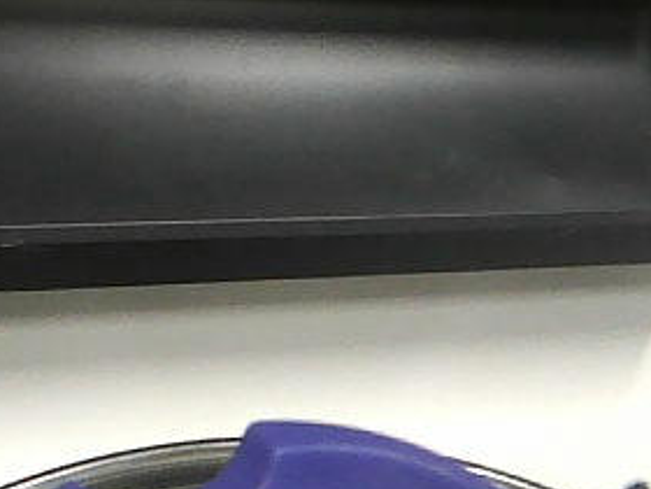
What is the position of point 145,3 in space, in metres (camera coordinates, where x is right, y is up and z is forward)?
(-0.065, 0.087, 0.414)

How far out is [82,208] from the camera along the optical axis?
1.243 feet

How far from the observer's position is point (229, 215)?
15.63 inches

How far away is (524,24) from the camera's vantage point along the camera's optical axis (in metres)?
0.477

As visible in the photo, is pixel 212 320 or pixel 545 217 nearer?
pixel 545 217

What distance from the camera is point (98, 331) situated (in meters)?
0.449

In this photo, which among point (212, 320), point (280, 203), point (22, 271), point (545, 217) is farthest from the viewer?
point (212, 320)

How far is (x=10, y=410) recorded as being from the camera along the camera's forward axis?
0.441 metres

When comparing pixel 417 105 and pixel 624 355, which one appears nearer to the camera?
pixel 417 105

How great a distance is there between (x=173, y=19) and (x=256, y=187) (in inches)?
2.76

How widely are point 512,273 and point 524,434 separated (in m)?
0.075

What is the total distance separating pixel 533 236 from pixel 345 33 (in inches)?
4.18

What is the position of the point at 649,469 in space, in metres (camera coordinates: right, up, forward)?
(0.154, -0.107, 0.554)

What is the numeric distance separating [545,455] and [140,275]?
0.778 ft

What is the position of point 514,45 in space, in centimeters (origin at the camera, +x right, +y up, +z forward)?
(7.8, 8.2, 47.4)

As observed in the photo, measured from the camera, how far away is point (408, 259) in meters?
0.419

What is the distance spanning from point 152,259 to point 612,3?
0.237 m

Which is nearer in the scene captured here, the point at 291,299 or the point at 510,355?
the point at 291,299

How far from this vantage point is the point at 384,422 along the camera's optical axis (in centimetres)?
50.1

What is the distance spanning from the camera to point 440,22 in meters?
0.462

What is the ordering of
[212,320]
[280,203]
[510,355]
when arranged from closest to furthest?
[280,203]
[212,320]
[510,355]

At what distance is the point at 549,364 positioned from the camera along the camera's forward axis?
0.527m

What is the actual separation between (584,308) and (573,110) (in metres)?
0.102
